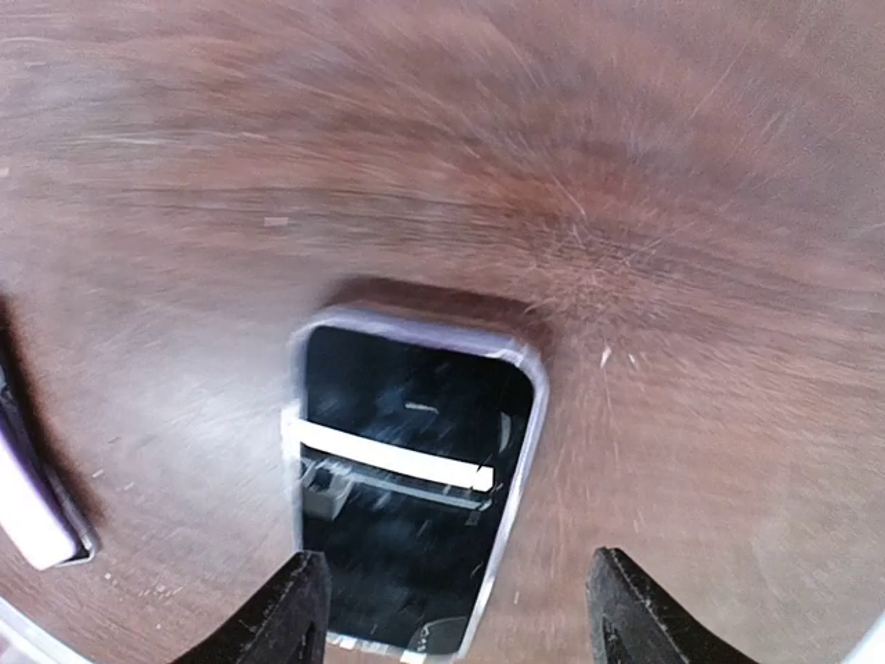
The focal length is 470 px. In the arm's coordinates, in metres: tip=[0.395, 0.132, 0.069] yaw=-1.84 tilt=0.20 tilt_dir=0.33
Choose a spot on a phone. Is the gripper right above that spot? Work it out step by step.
Phone: pixel (412, 421)
Going straight down, the gripper lands at: (473, 469)
Offset right in the image ≈ -0.018 m
Offset up in the image ≈ 0.017 m
Image right, in the arm's axes = (cos(yaw), sin(yaw)) = (cos(-1.84), sin(-1.84)) = (-0.266, -0.964)
Image up, in the arm's axes = (-sin(yaw), cos(yaw)) = (0.964, -0.266)
Move = offset right · image right + offset up · image up = -0.018 · (-0.266, -0.964) + 0.017 · (0.964, -0.266) = (0.021, 0.013) m
Goal = tip + move = (0.395, 0.132) + (0.021, 0.013) = (0.416, 0.145) m
Length of the move = √(0.021² + 0.013²) = 0.025 m
Lined up (within 0.02 m)? 0.025 ≥ 0.02, so no
